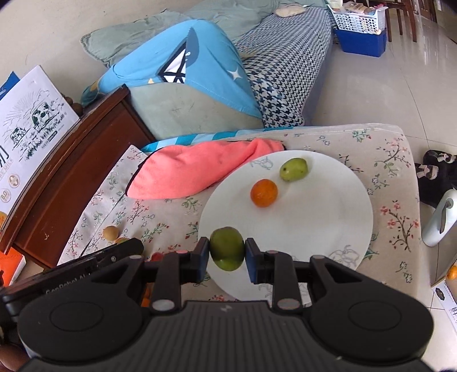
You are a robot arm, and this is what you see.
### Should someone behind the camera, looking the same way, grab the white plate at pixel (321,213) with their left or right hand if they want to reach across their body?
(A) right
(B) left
(B)

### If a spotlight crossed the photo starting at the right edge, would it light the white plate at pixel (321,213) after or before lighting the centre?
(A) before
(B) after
(A)

